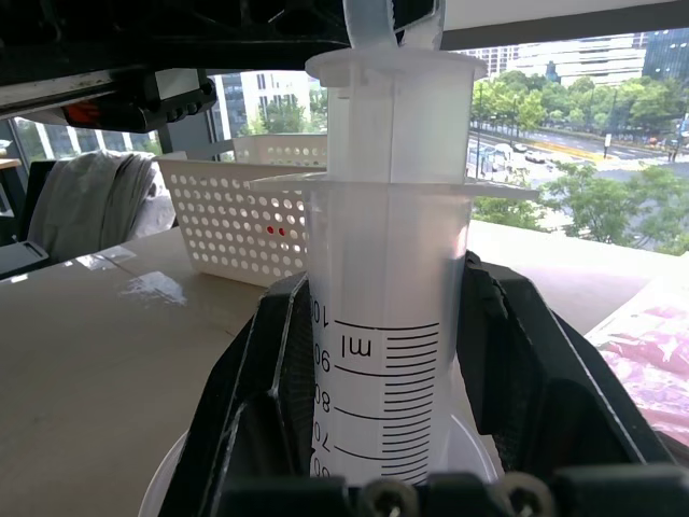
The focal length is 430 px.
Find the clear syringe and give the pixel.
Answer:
(388, 323)

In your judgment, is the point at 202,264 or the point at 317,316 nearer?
the point at 317,316

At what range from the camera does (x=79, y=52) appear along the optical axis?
3.43 inches

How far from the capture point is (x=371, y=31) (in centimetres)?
7.4

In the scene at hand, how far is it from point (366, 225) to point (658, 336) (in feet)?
1.060

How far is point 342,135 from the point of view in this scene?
0.081 metres

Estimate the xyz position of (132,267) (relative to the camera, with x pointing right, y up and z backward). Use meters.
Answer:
(-0.260, -0.012, -0.532)

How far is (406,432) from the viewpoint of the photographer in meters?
0.092

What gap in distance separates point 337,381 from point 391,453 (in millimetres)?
21

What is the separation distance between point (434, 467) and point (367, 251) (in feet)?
0.188

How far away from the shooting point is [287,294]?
86mm

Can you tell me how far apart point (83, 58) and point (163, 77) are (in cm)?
1.7

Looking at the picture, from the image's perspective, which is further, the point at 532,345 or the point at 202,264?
the point at 202,264

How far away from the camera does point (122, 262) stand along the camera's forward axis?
0.549 metres

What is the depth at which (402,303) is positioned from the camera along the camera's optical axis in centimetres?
8.3

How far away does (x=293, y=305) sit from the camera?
8.4 cm

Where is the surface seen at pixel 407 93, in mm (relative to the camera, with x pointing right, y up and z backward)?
(12, 29, -75)
